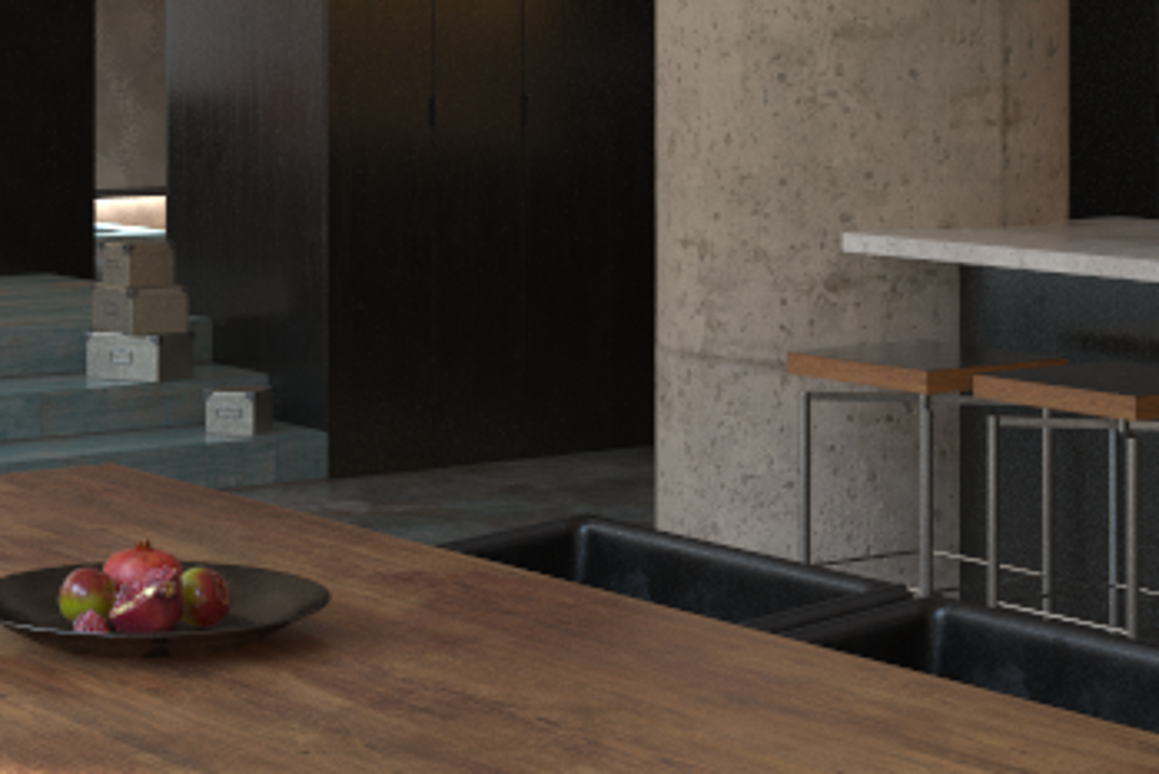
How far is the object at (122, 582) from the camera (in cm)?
351.0
